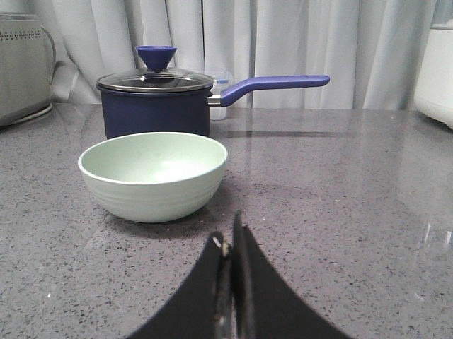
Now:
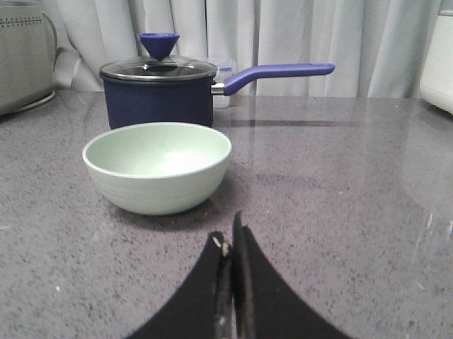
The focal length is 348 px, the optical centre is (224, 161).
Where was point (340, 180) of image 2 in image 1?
[336, 188]
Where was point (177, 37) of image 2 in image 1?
[174, 49]
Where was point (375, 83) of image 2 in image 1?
[370, 96]
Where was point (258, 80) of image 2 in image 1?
[255, 92]
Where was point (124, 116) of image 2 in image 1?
[121, 127]
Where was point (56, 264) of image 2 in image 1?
[48, 271]
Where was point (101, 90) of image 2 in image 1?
[99, 102]
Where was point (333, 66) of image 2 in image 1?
[328, 78]
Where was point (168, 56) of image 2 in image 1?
[165, 69]
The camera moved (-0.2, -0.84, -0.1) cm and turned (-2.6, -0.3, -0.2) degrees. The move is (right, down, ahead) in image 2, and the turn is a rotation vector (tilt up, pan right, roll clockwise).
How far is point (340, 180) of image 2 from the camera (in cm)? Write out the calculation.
In image 1: (336, 188)
Lens distortion: small
With the camera's turn undone = (336, 188) rotated by (2.6, 0.3, 0.2) degrees = (338, 173)
Disparity in y = 173 - 180 = -7 px, too small to triangulate
Depth by eye ≈ 38.9 cm
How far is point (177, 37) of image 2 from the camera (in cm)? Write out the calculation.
In image 1: (174, 49)
Lens distortion: small
With the camera's turn undone = (174, 49) rotated by (2.6, 0.3, 0.2) degrees = (176, 31)
Disparity in y = 31 - 37 = -6 px, too small to triangulate
Depth by eye ≈ 48.6 cm
